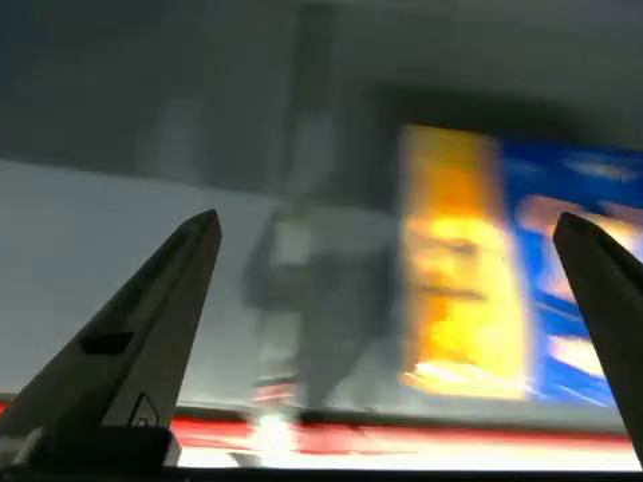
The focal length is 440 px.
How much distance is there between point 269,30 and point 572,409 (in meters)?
0.33

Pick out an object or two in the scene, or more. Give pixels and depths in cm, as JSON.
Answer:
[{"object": "tissue box", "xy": [541, 261], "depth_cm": 23.0}]

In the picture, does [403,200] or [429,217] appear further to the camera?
[403,200]

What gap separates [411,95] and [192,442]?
0.27 metres

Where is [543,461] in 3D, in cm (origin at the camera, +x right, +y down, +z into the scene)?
(13.5, 13.4, 25.6)

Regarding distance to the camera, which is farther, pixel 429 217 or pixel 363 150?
pixel 363 150

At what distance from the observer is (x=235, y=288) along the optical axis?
0.904ft

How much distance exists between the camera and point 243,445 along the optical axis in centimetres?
25.7

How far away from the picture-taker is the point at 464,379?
21.9 cm

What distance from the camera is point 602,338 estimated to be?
0.10 meters

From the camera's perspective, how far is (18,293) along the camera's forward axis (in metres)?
0.27

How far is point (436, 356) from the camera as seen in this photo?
0.724 ft

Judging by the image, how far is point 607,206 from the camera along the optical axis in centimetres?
24.0

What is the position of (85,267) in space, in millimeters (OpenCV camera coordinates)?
(-144, 16, 276)

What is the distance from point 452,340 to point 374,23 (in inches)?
9.60

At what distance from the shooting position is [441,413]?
0.858ft

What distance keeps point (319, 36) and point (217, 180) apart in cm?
13.5
